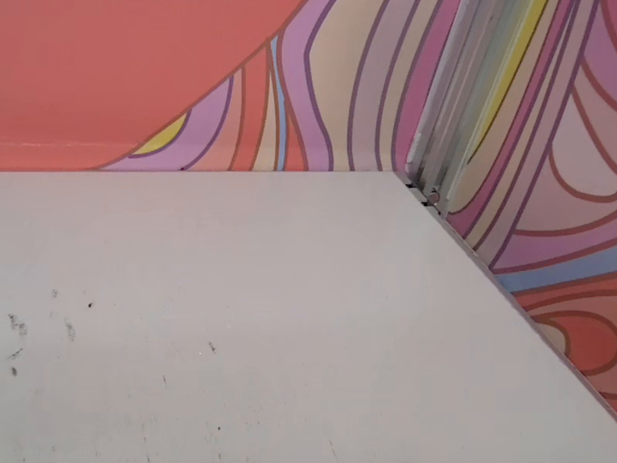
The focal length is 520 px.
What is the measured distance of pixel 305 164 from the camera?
0.491 m

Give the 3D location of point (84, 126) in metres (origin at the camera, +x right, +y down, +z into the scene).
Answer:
(-0.179, -0.076, 0.404)

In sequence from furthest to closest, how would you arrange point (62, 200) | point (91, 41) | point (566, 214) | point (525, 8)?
1. point (525, 8)
2. point (566, 214)
3. point (91, 41)
4. point (62, 200)

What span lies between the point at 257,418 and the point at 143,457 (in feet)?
0.183

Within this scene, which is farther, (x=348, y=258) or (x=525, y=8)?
(x=525, y=8)

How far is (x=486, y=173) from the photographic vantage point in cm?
48.9

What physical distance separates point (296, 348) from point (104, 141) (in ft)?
0.797

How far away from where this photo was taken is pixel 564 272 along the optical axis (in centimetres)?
41.0

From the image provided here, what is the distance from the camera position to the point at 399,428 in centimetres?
25.2

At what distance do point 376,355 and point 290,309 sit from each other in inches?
2.19

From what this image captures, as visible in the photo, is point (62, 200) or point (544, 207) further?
point (544, 207)

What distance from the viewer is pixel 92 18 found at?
0.375 m

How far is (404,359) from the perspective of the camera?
29.2cm

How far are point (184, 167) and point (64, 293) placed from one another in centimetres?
18.8

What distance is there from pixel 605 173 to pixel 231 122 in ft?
0.904

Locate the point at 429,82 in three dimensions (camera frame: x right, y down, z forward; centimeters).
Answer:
(10.2, -12.0, 49.6)

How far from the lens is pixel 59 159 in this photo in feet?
1.312

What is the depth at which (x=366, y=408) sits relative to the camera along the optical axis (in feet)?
0.843

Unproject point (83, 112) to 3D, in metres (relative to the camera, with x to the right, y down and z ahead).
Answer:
(-0.177, -0.086, 0.399)

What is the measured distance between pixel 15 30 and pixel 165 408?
28.3 centimetres

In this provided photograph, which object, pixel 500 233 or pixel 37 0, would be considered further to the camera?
pixel 500 233

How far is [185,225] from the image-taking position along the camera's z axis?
0.354 metres

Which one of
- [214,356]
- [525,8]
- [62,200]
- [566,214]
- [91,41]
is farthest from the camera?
[525,8]
